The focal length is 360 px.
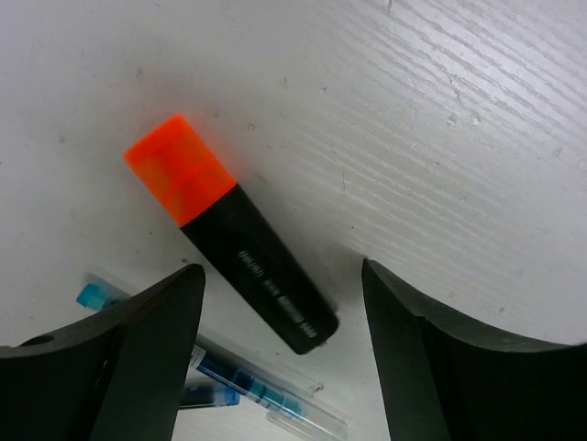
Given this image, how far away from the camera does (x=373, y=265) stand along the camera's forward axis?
13.6cm

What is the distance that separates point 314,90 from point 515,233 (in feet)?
0.32

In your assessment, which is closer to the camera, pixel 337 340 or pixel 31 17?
pixel 31 17

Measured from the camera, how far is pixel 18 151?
0.14 meters

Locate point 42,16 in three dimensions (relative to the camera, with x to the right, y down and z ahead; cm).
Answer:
(-8.6, -7.0, 12.3)

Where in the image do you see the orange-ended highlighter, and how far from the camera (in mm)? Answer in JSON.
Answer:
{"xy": [229, 234], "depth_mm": 132}

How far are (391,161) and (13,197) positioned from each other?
0.15 metres

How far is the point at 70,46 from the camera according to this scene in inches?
4.95

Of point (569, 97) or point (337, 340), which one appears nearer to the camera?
point (569, 97)

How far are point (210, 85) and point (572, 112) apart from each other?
0.13 metres

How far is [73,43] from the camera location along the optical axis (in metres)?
0.12

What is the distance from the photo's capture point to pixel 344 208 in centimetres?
14.2

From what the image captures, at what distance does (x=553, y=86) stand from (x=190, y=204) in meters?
0.13

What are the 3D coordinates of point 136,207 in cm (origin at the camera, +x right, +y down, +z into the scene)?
(-6.4, -0.6, 14.5)

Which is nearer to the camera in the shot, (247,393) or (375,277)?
(375,277)

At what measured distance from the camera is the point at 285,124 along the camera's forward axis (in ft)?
0.43

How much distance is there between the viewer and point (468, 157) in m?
0.13

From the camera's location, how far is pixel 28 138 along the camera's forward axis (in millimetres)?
137
